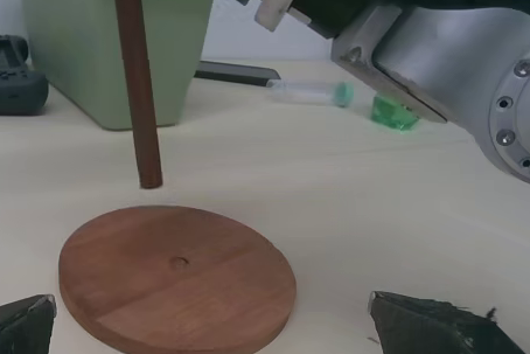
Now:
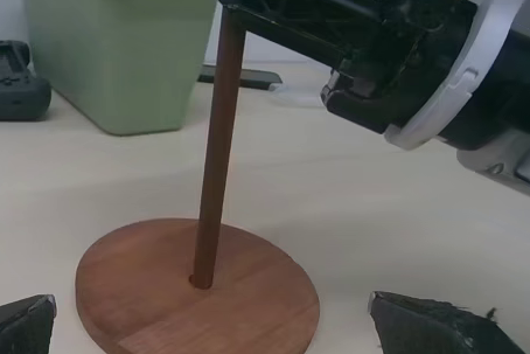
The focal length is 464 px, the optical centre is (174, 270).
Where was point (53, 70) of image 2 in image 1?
[49, 65]
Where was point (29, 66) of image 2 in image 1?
[27, 61]
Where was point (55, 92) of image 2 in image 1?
[53, 87]
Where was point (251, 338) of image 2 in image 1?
[227, 317]
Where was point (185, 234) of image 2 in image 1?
[168, 220]
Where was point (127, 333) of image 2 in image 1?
[106, 311]
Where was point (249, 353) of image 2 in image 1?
[224, 331]
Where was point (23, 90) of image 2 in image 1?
[20, 84]
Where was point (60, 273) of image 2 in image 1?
[45, 256]
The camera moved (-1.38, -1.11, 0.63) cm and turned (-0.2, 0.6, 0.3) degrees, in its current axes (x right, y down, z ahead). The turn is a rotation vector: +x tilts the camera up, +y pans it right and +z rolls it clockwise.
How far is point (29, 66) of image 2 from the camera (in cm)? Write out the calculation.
In image 1: (27, 61)
Lens distortion: small
With the camera's turn undone = (27, 61) rotated by (0.2, -0.6, -0.3) degrees = (20, 59)
Shift in x = 20 - 29 = -9 px, too small to triangulate
Depth ~ 58.0 cm
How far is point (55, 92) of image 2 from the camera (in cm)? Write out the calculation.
In image 1: (53, 87)
Lens distortion: small
With the camera's turn undone = (53, 87) rotated by (0.2, -0.6, -0.3) degrees = (47, 85)
Shift in x = 47 - 55 = -8 px, too small to triangulate
Depth ~ 54.6 cm
